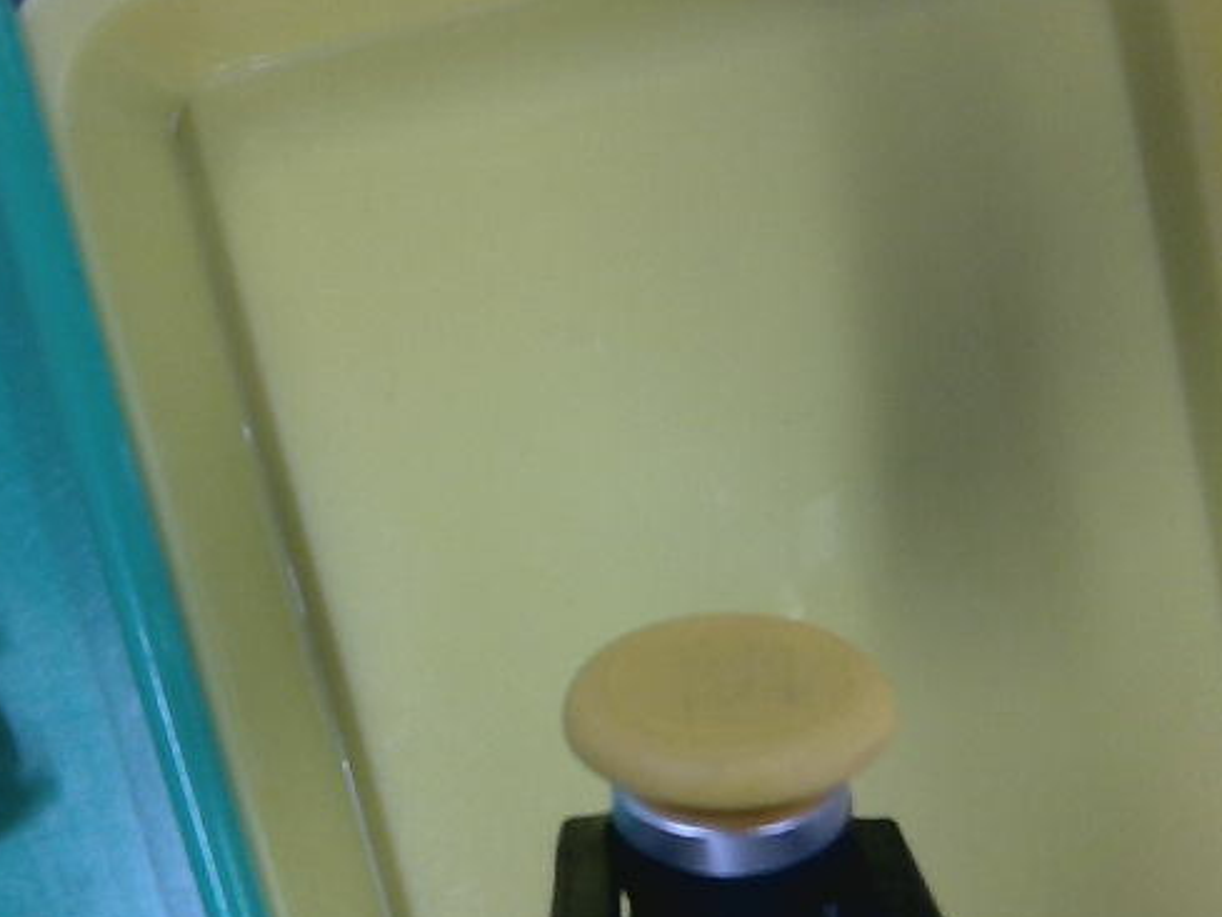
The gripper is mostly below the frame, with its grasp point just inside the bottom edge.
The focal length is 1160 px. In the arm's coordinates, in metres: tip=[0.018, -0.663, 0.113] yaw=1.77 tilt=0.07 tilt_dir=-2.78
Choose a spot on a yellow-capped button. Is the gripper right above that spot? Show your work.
Yellow-capped button: at (715, 710)
Going straight down, the gripper lands at: (730, 890)
Offset right in the picture ≈ -0.002 m
Offset up in the picture ≈ 0.029 m
Picture right, in the arm's axes = (cos(yaw), sin(yaw)) = (cos(1.77), sin(1.77)) = (-0.198, 0.980)
Picture up, in the arm's axes = (-sin(yaw), cos(yaw)) = (-0.980, -0.198)
Move = offset right × picture right + offset up × picture up = -0.002 × (-0.198, 0.980) + 0.029 × (-0.980, -0.198) = (-0.028, -0.008) m
Target = tip + move = (0.018, -0.663) + (-0.028, -0.008) = (-0.010, -0.671) m
Length of the move = √((-0.028)² + (-0.008)²) = 0.029 m
Lined up (within 0.02 m)? 0.029 ≥ 0.02, so no
